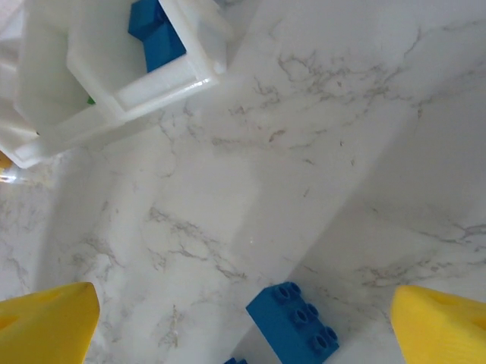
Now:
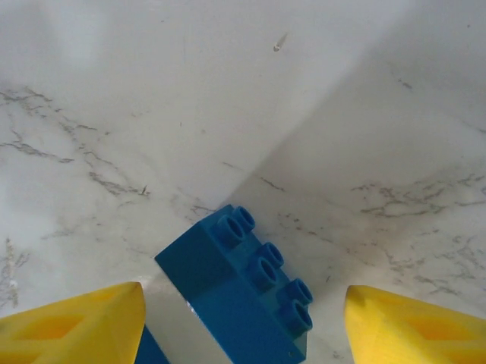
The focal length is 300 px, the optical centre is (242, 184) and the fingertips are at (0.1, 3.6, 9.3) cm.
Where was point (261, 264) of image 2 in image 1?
[297, 312]
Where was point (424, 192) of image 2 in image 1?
[397, 271]
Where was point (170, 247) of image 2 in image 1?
[252, 303]
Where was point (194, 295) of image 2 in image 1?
[267, 333]
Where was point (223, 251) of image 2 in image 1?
[277, 305]
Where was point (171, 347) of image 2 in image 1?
out of view
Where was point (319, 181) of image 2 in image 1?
[335, 266]
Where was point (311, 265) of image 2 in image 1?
[337, 319]
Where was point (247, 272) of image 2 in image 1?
[289, 317]
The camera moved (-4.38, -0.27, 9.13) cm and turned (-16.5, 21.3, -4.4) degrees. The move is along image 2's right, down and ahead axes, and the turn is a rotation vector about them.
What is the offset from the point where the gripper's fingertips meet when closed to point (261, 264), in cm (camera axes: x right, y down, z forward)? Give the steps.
In image 1: (297, 312)
Lens distortion: small
Without the rotation = (297, 312) rotated by (16.5, -21.3, 4.4) degrees = (177, 218)
Disparity in x = 177 - 261 = -84 px
Pixels from centre = 177 - 242 = -65 px
Depth = (focal length · move right - pixels from centre · move ahead) / disparity = (300 · (-4.38) - (-65) · 9.13) / (-84) = (-1314 - (-593.45)) / (-84) = -720.55 / (-84) = 8.6 cm
Right of the camera = (x - centre x) · depth / focal length = (261 - 242) · 8.6 / 300 = 0.5 cm
Down from the camera = (y - centre y) · depth / focal length = (264 - 184) · 8.6 / 300 = 2.3 cm
From the fingertips = (right, down, depth) - fingertips = (0.5, 2.3, 8.6) - (0.1, 3.6, 9.3) = (0.4, -1.3, -0.7) cm
Between the fingers? maybe
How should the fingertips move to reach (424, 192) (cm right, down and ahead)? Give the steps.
In image 1: (397, 271)
Lens distortion: small
Without the rotation = (397, 271) rotated by (16.5, -21.3, 4.4) degrees = (267, 183)
Disparity in x = 267 - 424 = -157 px
Pixels from centre = 267 - 242 = 25 px
Depth = (focal length · move right - pixels from centre · move ahead) / disparity = (300 · (-4.38) - 25 · 9.13) / (-157) = (-1314 - 228.25) / (-157) = -1542.25 / (-157) = 9.8 cm
Right of the camera = (x - centre x) · depth / focal length = (424 - 242) · 9.8 / 300 = 5.9 cm
Down from the camera = (y - centre y) · depth / focal length = (192 - 184) · 9.8 / 300 = 0.3 cm
From the fingertips = (right, down, depth) - fingertips = (5.9, 0.3, 9.8) - (0.1, 3.6, 9.3) = (5.8, -3.3, 0.5) cm
Between the fingers? no
